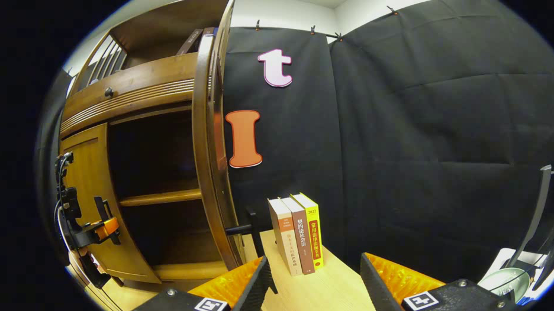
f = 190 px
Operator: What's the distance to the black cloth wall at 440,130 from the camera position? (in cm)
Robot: 53.8
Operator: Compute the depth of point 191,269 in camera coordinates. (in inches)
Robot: 18.5
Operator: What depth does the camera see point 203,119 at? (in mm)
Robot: 138
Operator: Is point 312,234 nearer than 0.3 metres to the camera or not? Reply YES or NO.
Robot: NO.
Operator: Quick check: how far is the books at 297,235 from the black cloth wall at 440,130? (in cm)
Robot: 70.5
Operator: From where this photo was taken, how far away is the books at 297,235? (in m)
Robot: 0.506
